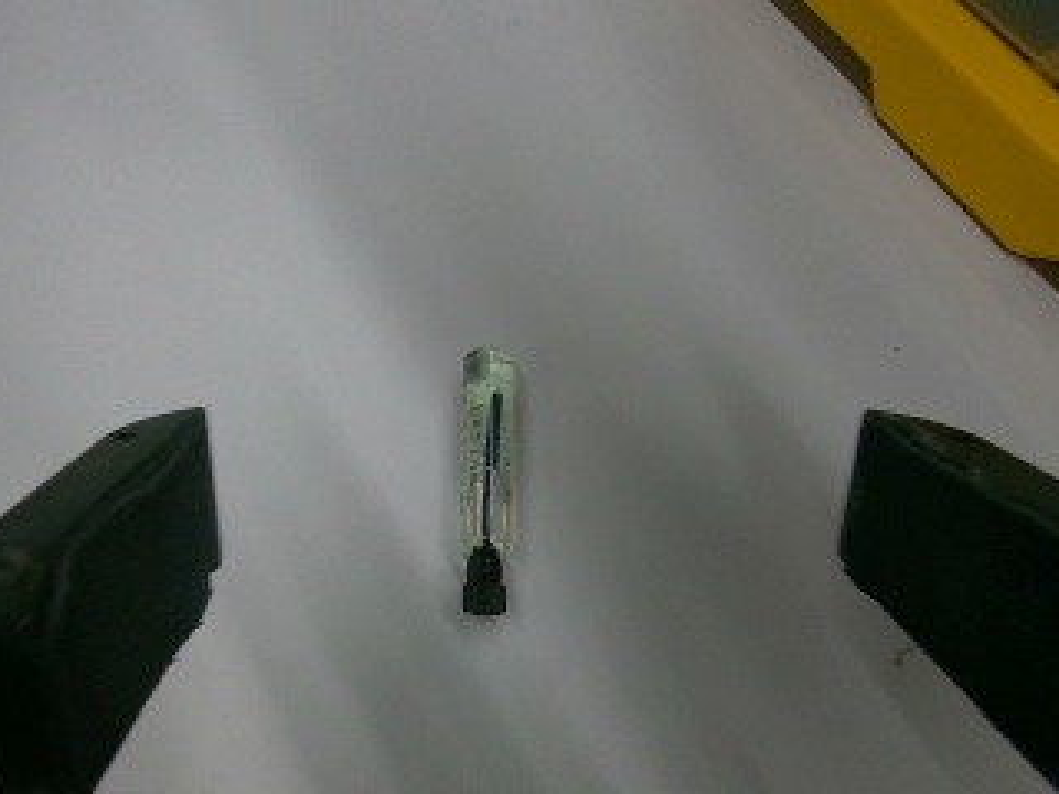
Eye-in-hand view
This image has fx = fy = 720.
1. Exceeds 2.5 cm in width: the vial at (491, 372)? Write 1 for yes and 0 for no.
0
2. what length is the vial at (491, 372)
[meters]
0.055
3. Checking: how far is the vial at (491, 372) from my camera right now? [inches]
6.0
